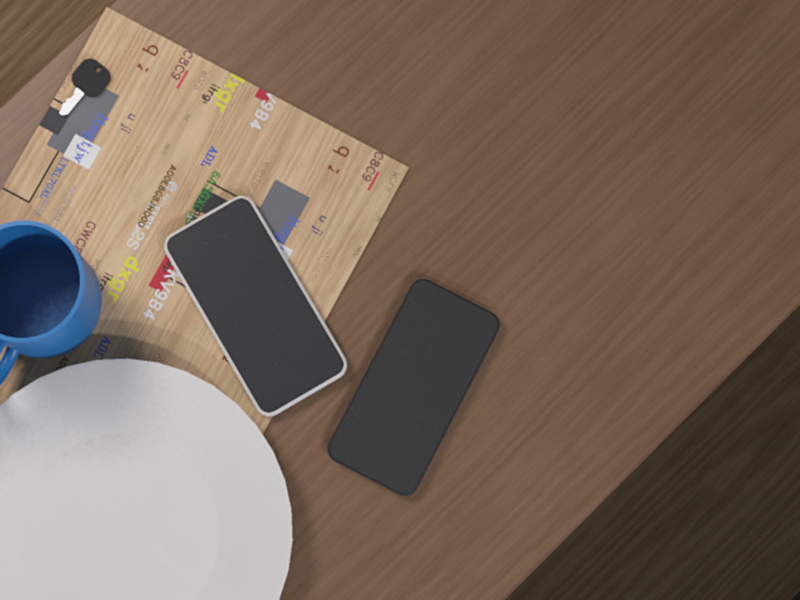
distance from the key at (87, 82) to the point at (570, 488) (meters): 0.46
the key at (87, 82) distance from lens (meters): 1.58
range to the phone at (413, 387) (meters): 1.55
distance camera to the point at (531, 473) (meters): 1.55
